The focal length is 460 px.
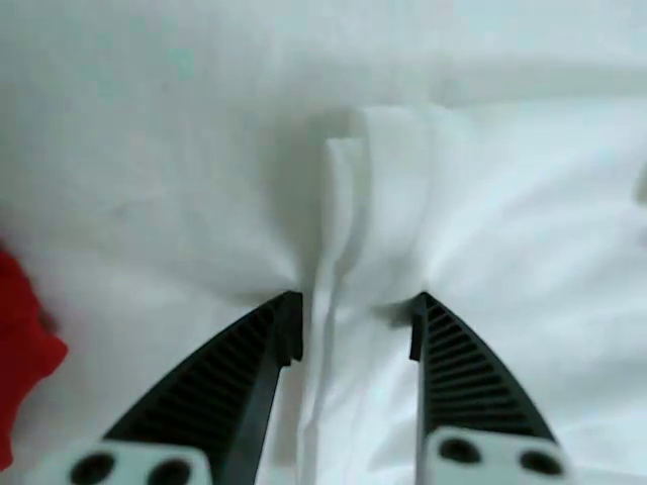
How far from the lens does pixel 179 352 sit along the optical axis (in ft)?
0.440

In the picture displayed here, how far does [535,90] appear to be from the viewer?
0.111 meters

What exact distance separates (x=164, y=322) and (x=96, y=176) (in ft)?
0.148

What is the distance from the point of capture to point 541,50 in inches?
4.20

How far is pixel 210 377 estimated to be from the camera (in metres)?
0.096

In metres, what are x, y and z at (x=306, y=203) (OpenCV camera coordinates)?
(-0.004, -0.010, 0.119)

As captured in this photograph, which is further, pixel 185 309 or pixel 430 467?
pixel 185 309

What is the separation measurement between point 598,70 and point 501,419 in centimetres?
8.5

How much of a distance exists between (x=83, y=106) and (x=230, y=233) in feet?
0.142

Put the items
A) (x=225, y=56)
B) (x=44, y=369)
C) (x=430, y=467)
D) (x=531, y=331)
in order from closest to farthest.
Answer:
(x=430, y=467)
(x=225, y=56)
(x=44, y=369)
(x=531, y=331)

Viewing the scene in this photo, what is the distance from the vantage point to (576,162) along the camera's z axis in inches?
4.69

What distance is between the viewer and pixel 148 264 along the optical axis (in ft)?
0.399

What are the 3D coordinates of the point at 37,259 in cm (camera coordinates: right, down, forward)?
(-7.2, 0.4, 11.6)

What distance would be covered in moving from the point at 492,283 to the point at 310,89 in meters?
0.077

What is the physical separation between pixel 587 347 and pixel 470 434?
9.2 centimetres

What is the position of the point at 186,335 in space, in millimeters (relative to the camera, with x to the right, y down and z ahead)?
(-39, 27, 132)

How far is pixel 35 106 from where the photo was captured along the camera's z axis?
0.096 meters

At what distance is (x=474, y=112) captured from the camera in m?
0.112

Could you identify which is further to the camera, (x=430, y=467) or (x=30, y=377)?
(x=30, y=377)

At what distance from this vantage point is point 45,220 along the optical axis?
0.361 feet

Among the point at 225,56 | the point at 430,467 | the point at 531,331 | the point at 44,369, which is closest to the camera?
the point at 430,467

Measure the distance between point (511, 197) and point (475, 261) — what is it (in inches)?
0.80
